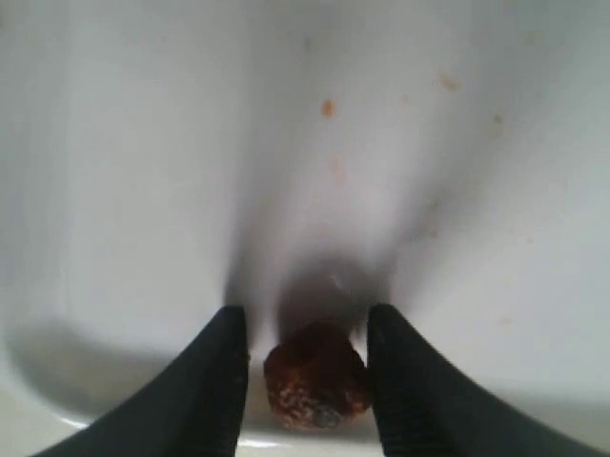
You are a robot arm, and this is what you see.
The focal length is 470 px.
farther from camera: pixel (213, 331) than pixel (525, 396)? (Y/N)
Answer:
N.
farther from camera: pixel (112, 82) than pixel (525, 340)? (Y/N)
Answer:
N.
Pixel (509, 188) closer than 20 cm to the lens? (Y/N)
Answer:
Y.
How far from the camera would you say pixel (189, 252) is?
Answer:
11.4 cm.
Estimate depth: pixel (161, 267).
Answer:
11.5 cm.
Next, the distance between pixel (112, 82) and pixel (525, 340).
Answer:
12.0 cm.
